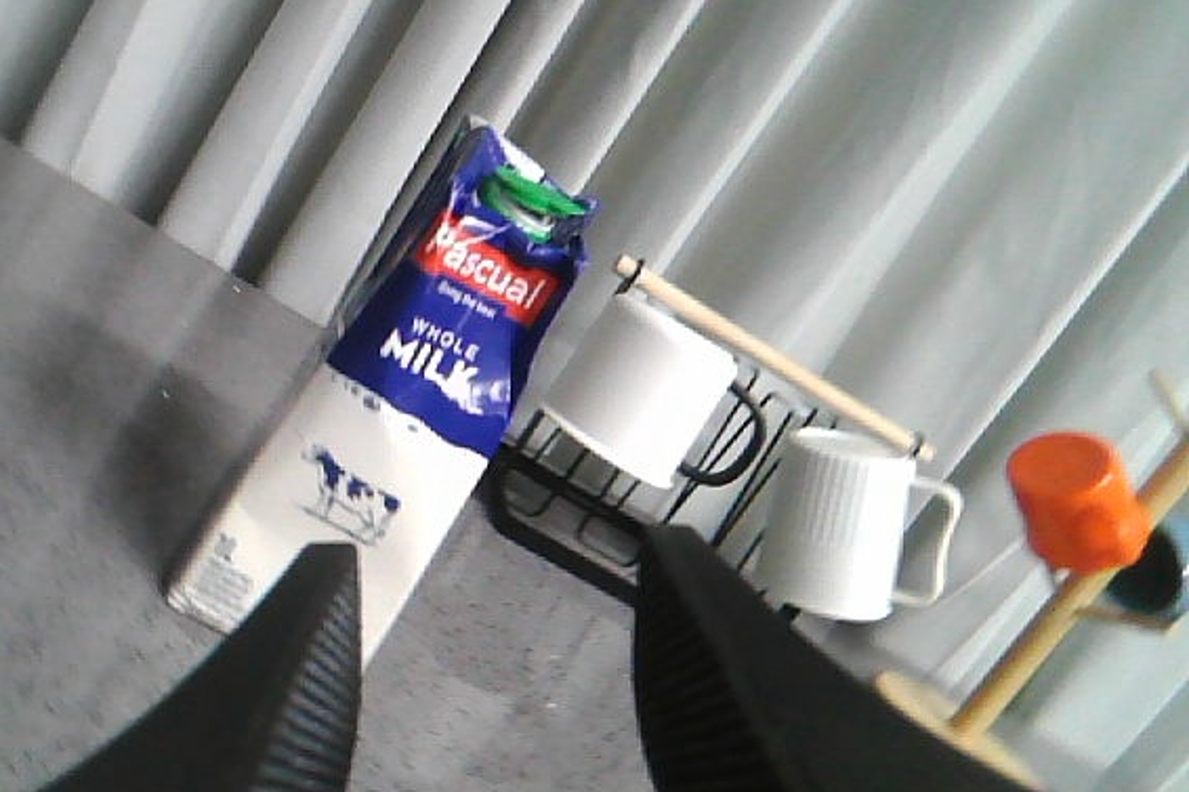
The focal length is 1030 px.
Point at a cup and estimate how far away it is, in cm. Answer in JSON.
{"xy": [832, 547], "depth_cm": 60.3}
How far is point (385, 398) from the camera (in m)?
0.34
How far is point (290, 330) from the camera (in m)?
0.71
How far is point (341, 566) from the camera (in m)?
0.11
